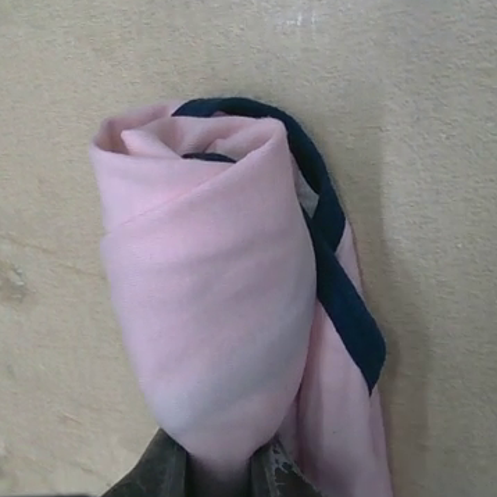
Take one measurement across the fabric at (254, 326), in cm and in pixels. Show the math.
Physical size ≈ 5.1 cm
Endpoints: (132, 363), (362, 295)
Apparent size = √((362 − 132)² + (363 − 295)²) = 240 px
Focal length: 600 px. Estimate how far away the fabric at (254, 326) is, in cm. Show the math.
Depth = focal length × physical size / apparent size = 600 × 5.1 / 240 = 12.8 cm
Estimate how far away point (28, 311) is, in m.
0.20
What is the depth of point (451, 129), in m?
0.12
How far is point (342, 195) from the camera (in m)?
0.14
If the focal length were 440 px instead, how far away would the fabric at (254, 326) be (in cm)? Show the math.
Depth = focal length × physical size / apparent size = 440 × 5.1 / 240 = 9.3 cm
